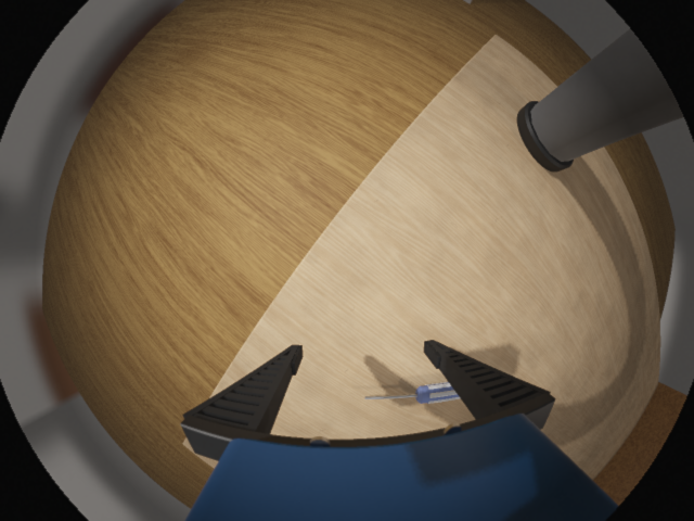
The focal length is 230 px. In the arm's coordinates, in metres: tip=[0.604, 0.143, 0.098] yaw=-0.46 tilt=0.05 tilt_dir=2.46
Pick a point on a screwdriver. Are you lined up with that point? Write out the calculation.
Screwdriver: pixel (426, 394)
Where the gripper would land: (361, 317)
Offset right in the picture ≈ 0.060 m
Offset up in the picture ≈ -0.075 m
Picture right, in the arm's axes = (cos(yaw), sin(yaw)) = (cos(-0.46), sin(-0.46)) = (0.896, -0.444)
Picture up, in the arm's axes = (-sin(yaw), cos(yaw)) = (0.444, 0.896)
Move = offset right · picture right + offset up · picture up = 0.060 · (0.896, -0.444) + (-0.075) · (0.444, 0.896) = (0.020, -0.094) m
Goal = tip + move = (0.604, 0.143) + (0.020, -0.094) = (0.624, 0.049) m
Distance to move = √(0.020² + (-0.094)²) = 0.096 m
Lined up (within 0.02 m)? 0.096 ≥ 0.02, so no
